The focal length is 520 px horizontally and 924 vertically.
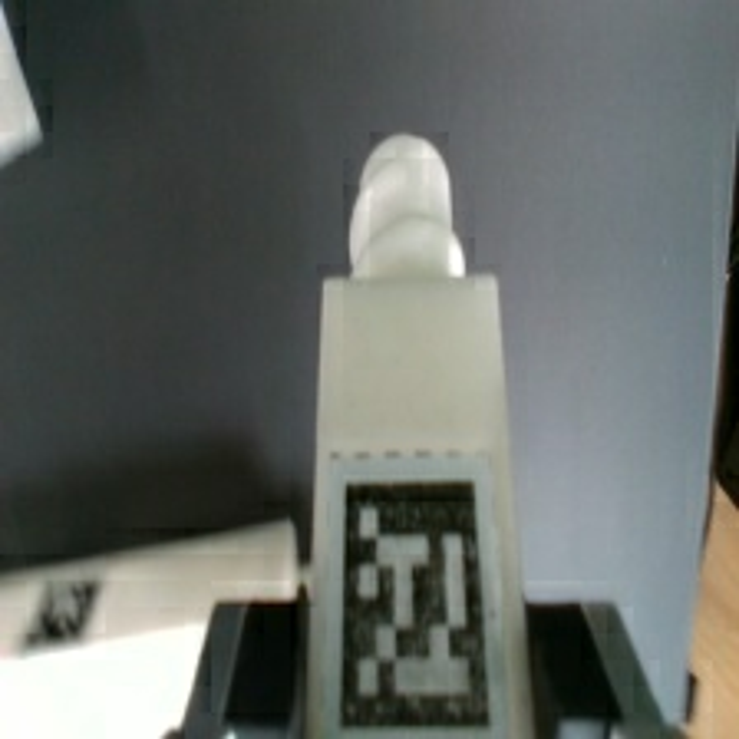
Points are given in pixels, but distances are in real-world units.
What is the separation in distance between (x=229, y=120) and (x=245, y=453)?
0.068 metres

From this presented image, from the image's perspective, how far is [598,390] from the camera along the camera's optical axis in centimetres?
20.5

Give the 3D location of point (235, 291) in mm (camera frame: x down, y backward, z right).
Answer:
(-14, -185, -49)

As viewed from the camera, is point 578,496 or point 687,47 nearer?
point 687,47

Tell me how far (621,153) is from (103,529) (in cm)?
20.7

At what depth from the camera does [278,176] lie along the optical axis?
17.9 centimetres

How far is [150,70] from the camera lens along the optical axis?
0.556 feet

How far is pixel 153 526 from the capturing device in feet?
0.655

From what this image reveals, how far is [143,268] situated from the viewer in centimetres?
18.1

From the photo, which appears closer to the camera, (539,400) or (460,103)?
(460,103)

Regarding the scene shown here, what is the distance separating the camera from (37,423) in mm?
188

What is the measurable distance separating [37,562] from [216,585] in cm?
7.6

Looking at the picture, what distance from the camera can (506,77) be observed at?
0.180 meters

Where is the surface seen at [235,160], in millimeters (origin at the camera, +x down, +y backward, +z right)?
(-39, -177, -47)

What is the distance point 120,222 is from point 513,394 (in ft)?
0.478

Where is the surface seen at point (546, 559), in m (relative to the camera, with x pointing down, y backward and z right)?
(0.046, -0.218, 0.071)

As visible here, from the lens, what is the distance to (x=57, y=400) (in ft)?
0.613

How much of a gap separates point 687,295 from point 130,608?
211mm

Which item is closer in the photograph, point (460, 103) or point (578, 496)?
point (460, 103)

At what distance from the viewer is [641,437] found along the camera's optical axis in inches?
8.26

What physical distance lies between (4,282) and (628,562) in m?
0.245
